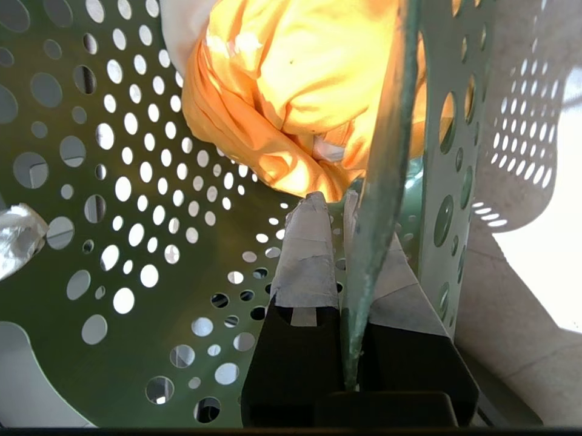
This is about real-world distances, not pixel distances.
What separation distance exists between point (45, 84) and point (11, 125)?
0.087ft

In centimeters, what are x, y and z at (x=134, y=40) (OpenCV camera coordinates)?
(-9.2, -10.5, 23.4)

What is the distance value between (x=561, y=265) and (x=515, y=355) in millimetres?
142

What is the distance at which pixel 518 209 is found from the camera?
1.522ft

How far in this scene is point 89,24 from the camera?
211 mm

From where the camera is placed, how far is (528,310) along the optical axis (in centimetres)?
48.7

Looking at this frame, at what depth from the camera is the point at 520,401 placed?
51.7cm

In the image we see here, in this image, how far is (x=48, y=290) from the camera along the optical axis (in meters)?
0.20

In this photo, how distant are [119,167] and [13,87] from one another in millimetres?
62

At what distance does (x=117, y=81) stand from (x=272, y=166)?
10.5 cm

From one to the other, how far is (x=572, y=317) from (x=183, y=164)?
1.587 feet

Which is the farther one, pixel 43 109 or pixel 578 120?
pixel 578 120

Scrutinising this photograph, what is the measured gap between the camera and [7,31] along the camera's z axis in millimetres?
179

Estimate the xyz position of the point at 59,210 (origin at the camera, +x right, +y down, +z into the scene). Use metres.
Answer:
(-0.115, -0.004, 0.199)

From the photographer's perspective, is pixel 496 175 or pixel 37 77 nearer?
pixel 37 77

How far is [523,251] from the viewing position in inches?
18.59

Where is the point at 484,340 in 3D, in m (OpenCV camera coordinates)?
(0.268, 0.170, 0.529)

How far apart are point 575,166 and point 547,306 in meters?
0.18

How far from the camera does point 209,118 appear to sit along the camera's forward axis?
10.38 inches

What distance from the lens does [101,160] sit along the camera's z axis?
0.22 metres
